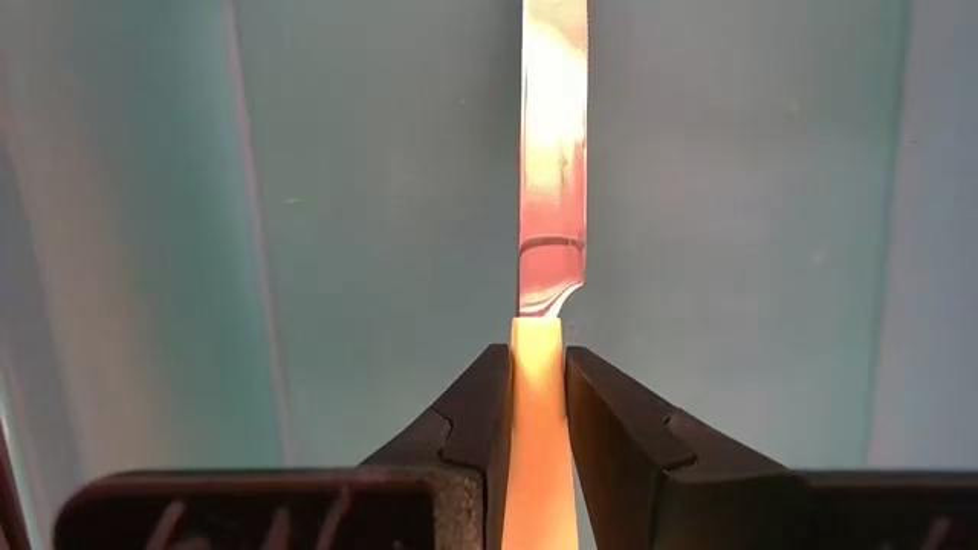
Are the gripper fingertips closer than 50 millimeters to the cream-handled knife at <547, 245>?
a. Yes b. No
a.

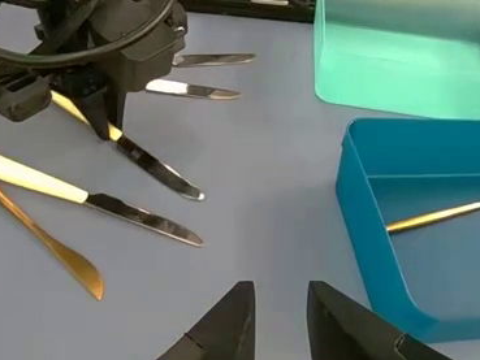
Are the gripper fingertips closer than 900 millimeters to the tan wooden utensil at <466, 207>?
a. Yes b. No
a.

